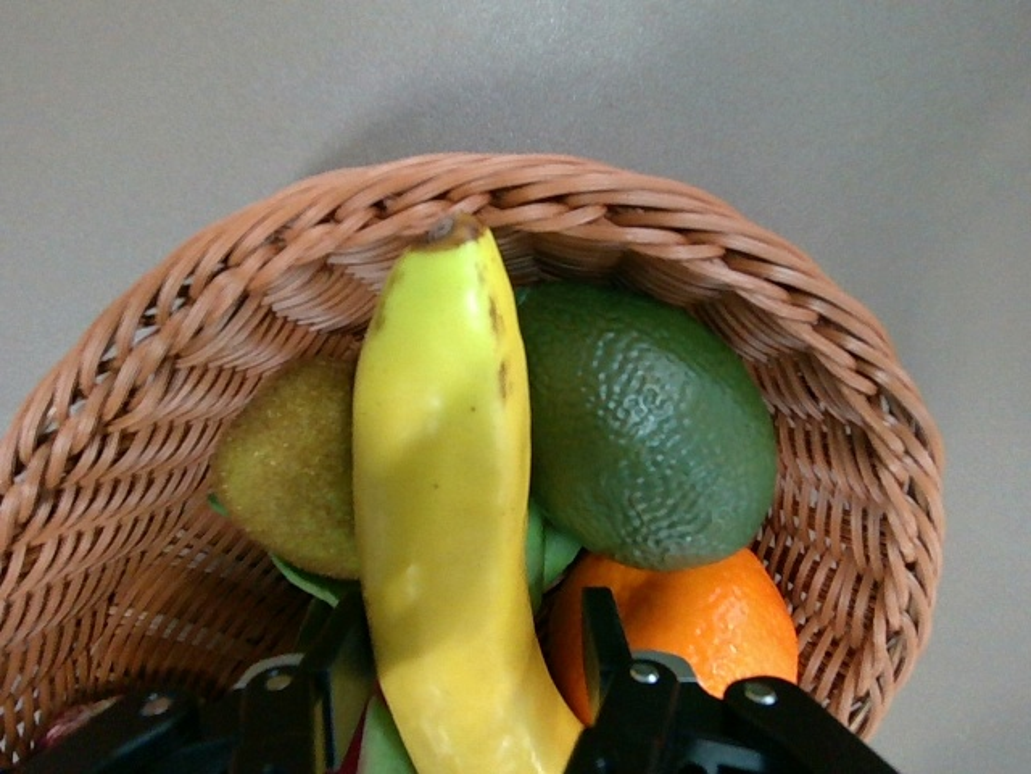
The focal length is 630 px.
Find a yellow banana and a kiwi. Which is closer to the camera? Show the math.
Yellow banana: pixel (445, 486), depth ≈ 11.7 cm
Kiwi: pixel (292, 474), depth ≈ 15.1 cm
Compare the depths: 11.7 < 15.1
Closer: yellow banana
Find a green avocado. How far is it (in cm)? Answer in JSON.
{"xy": [645, 418], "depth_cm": 13.6}
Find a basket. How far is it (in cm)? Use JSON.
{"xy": [145, 468], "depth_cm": 16.4}
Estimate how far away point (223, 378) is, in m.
0.156
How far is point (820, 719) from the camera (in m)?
0.098
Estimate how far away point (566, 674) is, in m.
0.173
